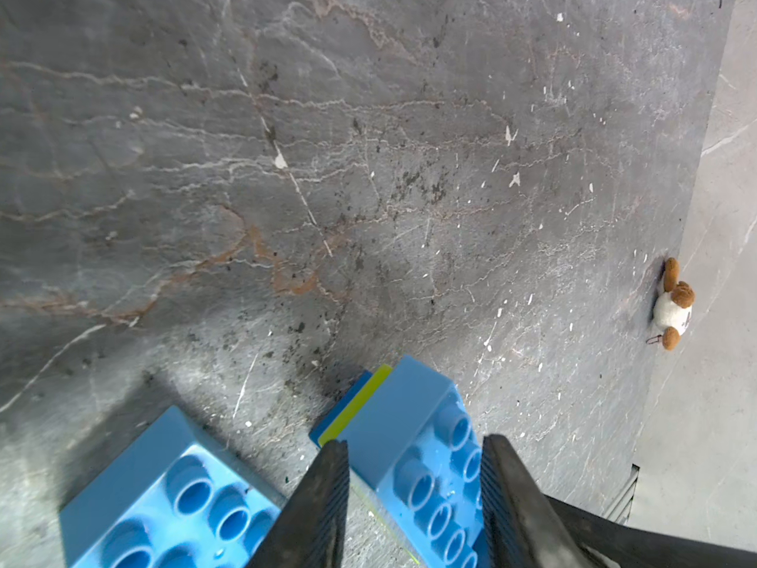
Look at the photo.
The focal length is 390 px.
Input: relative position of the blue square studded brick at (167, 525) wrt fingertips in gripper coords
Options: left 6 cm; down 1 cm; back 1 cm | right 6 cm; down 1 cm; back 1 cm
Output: left 6 cm; down 1 cm; back 1 cm
